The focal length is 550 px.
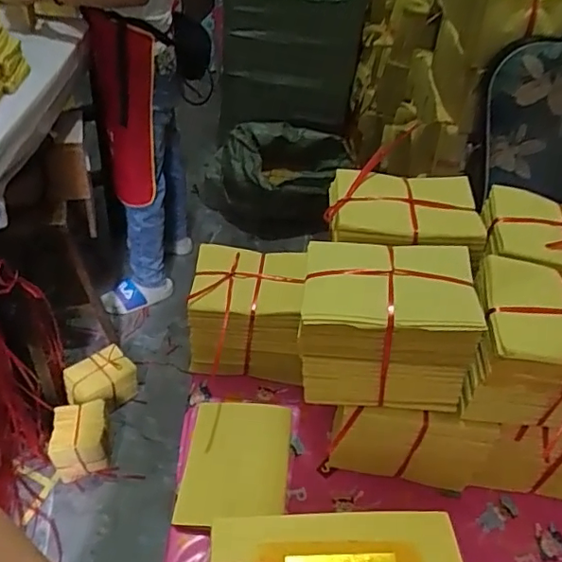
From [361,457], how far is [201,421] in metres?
0.198

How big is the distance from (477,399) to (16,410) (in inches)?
44.83

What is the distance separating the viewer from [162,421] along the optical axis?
150.7cm

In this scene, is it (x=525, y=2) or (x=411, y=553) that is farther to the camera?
(x=525, y=2)

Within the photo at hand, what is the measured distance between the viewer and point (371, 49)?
1.769 metres

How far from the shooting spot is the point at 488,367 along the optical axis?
0.501m

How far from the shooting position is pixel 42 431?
4.502 ft

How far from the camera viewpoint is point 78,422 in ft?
4.422

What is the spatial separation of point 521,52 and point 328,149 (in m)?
0.957

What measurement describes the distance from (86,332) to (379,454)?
1.284 m

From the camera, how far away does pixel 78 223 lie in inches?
77.02

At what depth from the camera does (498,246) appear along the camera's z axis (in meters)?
0.586

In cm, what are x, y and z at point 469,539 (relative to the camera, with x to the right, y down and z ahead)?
(20.8, 28.5, 60.9)

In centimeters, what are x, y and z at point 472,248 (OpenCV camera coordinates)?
(20.3, -3.5, 58.6)

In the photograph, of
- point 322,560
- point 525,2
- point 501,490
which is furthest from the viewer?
point 525,2

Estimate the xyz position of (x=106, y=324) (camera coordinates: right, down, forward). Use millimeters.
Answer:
(-530, 131, 1675)

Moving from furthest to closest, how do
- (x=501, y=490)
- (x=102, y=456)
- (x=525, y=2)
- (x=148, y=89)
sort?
(x=148, y=89)
(x=102, y=456)
(x=525, y=2)
(x=501, y=490)

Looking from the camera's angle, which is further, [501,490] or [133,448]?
[133,448]

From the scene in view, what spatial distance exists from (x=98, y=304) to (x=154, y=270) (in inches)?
8.34

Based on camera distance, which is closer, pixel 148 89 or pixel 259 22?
pixel 148 89

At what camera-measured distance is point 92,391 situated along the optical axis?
1.435m

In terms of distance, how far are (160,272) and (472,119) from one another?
102.8 centimetres

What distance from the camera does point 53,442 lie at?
1.293 meters
